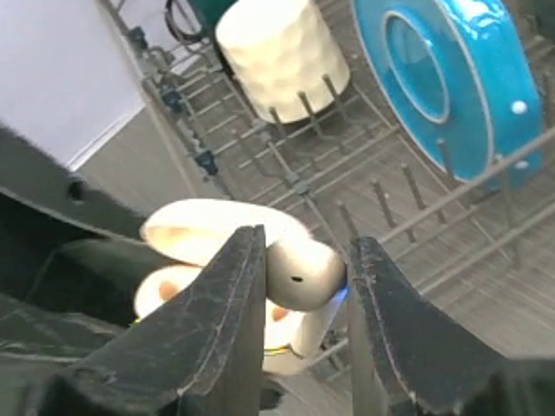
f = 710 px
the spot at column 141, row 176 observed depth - 67.8 cm
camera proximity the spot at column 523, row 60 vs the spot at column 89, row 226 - The spot at column 89, row 226
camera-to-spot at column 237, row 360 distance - 9.3 cm
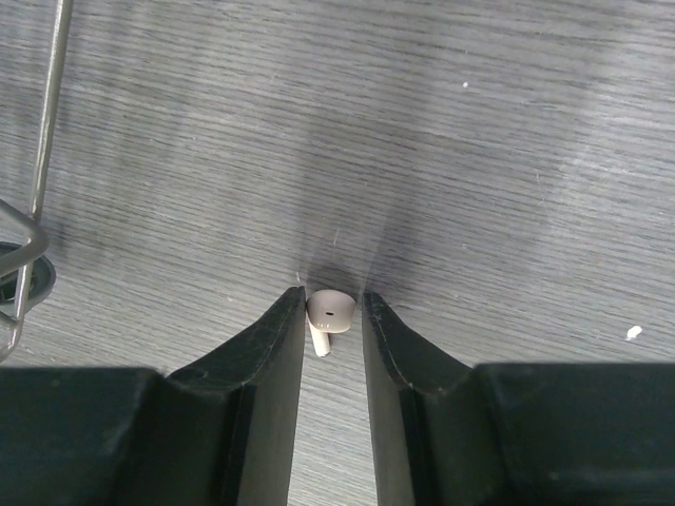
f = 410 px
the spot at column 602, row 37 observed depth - 10.2 cm
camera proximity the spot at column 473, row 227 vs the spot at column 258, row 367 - The spot at column 258, row 367
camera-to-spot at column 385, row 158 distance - 12.8 cm
